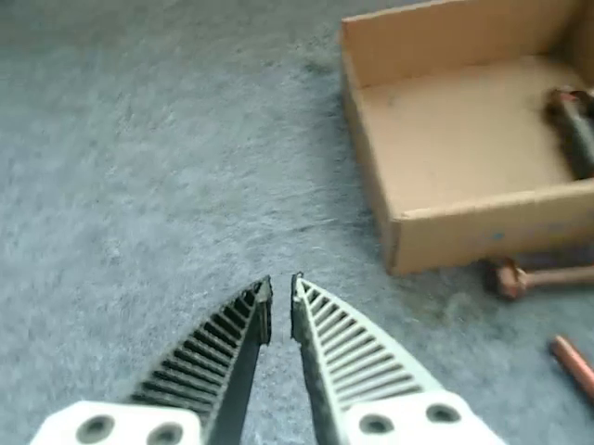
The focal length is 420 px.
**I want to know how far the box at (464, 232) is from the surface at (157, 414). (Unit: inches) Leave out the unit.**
5.8

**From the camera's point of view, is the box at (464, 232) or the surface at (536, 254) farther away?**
surface at (536, 254)

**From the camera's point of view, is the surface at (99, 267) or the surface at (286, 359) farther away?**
surface at (99, 267)

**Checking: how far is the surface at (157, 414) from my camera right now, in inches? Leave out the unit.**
2.9

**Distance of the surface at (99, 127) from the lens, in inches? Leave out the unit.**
12.5

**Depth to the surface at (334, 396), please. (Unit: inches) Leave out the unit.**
3.2

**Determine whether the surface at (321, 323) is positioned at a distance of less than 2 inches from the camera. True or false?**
false

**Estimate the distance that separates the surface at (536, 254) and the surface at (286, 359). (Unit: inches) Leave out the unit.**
5.3

